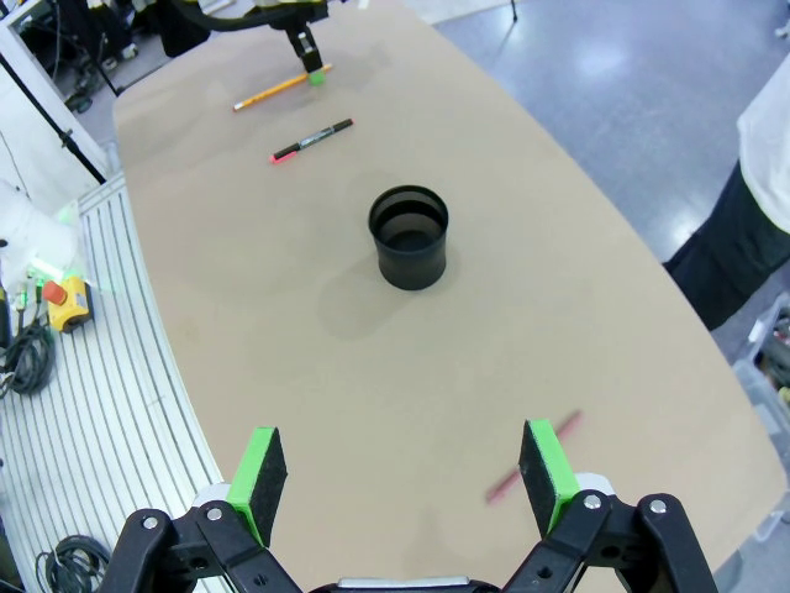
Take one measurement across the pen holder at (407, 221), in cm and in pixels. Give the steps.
Actual size: about 12.0 cm
Edge pixels: (408, 185), (408, 289)
Size in the image = 289 - 185 = 104 px
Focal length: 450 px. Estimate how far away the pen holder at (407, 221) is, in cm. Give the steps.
Distance = focal length * actual size / size in the image = 450 * 12.0 / 104 = 51.9 cm
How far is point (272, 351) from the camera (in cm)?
51.7
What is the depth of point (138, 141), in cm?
66.9
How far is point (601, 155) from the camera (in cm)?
170.7
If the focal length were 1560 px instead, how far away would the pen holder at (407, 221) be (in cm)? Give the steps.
Distance = focal length * actual size / size in the image = 1560 * 12.0 / 104 = 180.0 cm
